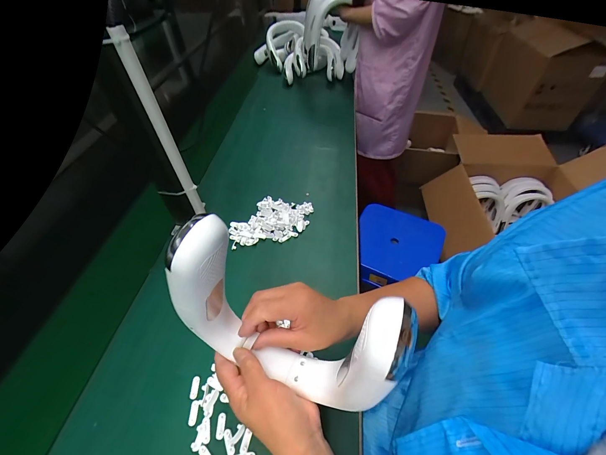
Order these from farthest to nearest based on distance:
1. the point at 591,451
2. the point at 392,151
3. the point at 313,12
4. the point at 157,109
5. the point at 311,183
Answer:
the point at 392,151 → the point at 313,12 → the point at 311,183 → the point at 157,109 → the point at 591,451

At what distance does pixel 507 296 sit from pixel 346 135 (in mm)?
719

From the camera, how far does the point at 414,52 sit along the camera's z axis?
0.917 meters

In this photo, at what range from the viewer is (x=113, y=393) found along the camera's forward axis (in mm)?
389

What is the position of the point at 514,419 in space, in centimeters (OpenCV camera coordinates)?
(15.6, 14.0, 20.3)

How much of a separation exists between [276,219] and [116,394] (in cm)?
37.9

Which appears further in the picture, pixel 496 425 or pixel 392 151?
pixel 392 151

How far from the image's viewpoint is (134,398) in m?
0.389

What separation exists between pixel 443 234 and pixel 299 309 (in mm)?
867

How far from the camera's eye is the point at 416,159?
4.533 feet

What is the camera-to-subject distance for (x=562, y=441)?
16.1 centimetres

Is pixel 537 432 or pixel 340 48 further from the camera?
pixel 340 48

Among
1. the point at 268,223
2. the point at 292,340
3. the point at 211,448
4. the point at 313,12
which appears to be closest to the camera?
the point at 292,340

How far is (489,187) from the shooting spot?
1292mm

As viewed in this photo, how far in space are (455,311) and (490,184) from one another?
4.072 feet

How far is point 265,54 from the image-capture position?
114.8 centimetres

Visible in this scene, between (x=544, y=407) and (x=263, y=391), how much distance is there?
0.697 feet

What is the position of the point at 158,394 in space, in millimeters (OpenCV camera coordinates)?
(-206, 238, 393)

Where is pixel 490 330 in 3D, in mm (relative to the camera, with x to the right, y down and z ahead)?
(167, 92, 246)

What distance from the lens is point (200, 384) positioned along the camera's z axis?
1.291 ft

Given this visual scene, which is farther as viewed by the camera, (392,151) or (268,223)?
(392,151)

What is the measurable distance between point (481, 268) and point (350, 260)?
27.7 centimetres

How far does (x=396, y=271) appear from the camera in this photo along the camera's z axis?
1.030 metres
